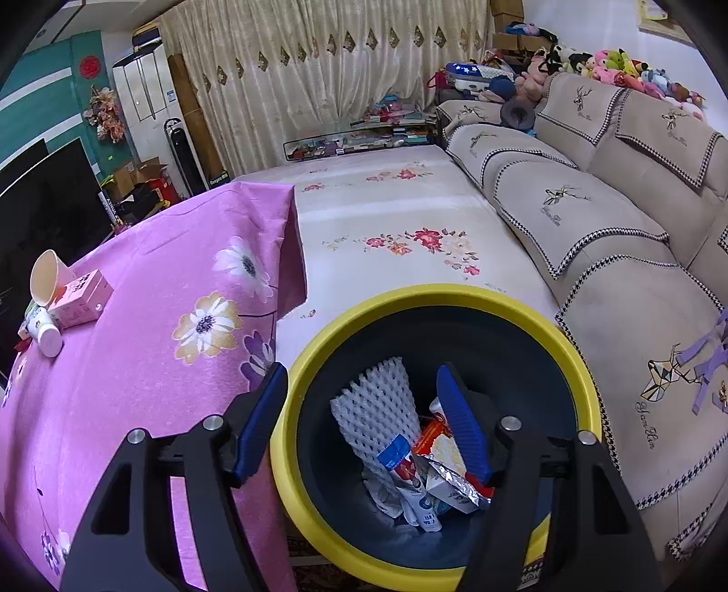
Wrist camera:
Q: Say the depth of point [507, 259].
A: 94.5 centimetres
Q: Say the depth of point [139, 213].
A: 152.1 centimetres
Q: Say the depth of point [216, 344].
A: 17.3 centimetres
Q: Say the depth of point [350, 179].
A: 164.8 centimetres
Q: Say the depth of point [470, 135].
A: 131.6 centimetres
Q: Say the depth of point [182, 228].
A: 29.0 centimetres
